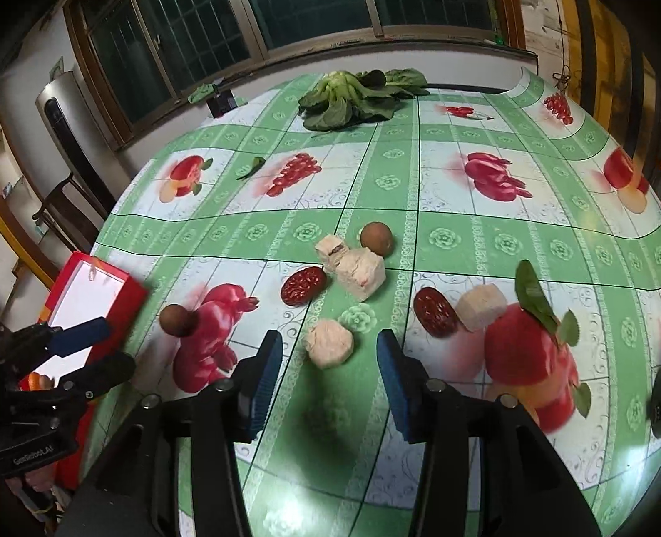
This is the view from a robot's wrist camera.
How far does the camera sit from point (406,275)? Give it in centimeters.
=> 15.1 cm
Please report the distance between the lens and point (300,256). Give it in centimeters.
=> 18.2 cm
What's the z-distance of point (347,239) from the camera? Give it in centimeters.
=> 18.1 cm
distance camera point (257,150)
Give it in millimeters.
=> 332 mm
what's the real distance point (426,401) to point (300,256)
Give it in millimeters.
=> 134 mm
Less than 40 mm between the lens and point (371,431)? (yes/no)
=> no
